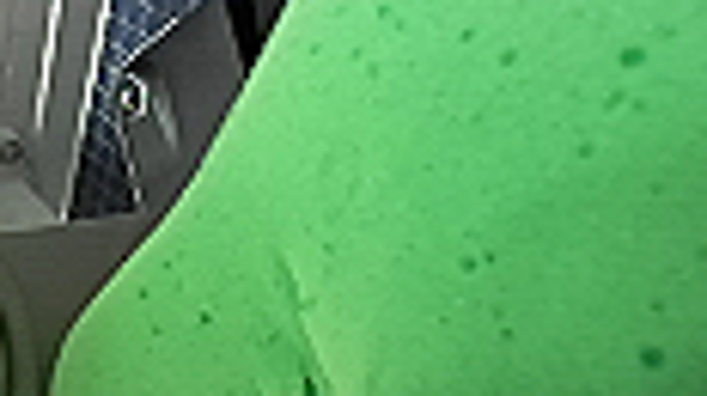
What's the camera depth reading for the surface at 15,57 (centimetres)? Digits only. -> 107.3
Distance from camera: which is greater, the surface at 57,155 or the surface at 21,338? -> surface at 57,155
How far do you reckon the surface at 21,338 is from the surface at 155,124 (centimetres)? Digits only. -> 54.6
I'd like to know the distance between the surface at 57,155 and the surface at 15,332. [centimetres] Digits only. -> 121.4
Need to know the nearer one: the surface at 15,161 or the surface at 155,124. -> surface at 155,124
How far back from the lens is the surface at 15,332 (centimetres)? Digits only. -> 14.4
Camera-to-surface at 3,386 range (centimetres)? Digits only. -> 14.1
